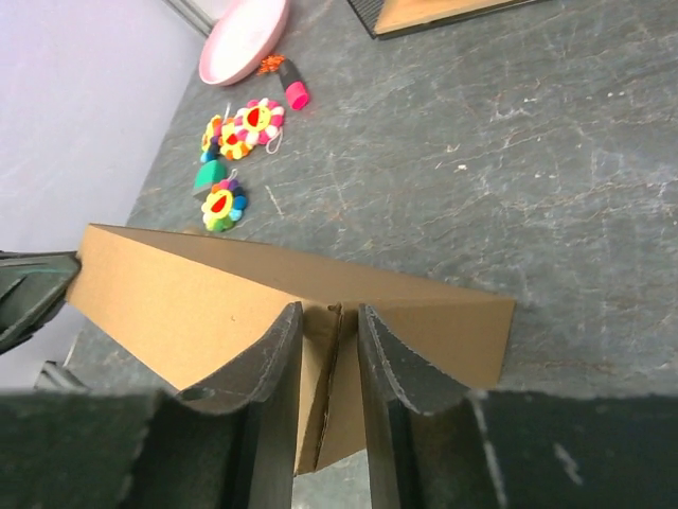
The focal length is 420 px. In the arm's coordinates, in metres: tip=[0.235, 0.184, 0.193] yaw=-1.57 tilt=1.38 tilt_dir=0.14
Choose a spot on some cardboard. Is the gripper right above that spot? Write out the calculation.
Cardboard: pixel (182, 299)
Where the gripper would land: (331, 313)
Gap right in the picture: about -0.090 m
Gap up in the picture: about 0.025 m
Picture right, in the arm's axes = (cos(yaw), sin(yaw)) = (cos(-1.57), sin(-1.57)) = (0.001, -1.000)
Picture up, in the arm's axes = (-sin(yaw), cos(yaw)) = (1.000, 0.001)
Move = gap right * picture right + gap up * picture up = -0.090 * (0.001, -1.000) + 0.025 * (1.000, 0.001) = (0.025, 0.090) m
Target = tip + move = (0.235, 0.184) + (0.025, 0.090) = (0.260, 0.274) m
Distance to move = sqrt(0.025^2 + 0.090^2) = 0.093 m
Lined up (within 0.02 m)? 0.093 >= 0.02, so no
